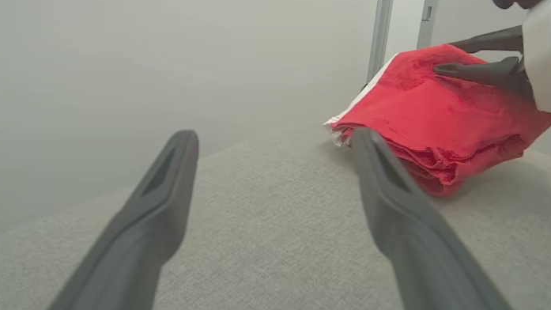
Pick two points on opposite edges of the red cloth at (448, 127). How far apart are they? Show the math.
True size: about 13.9 cm
Edges: (378, 77), (498, 163)
Size in the image = sqrt((498 - 378)^2 + (163 - 77)^2) = 148 px
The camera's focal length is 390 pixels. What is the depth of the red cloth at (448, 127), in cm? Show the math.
Distance from the camera = focal length * true size / size in the image = 390 * 13.9 / 148 = 36.6 cm
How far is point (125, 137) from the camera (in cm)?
64.9
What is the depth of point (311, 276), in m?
0.243
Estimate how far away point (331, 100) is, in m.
1.033
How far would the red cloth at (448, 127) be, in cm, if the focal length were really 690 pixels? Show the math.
Distance from the camera = focal length * true size / size in the image = 690 * 13.9 / 148 = 64.8 cm
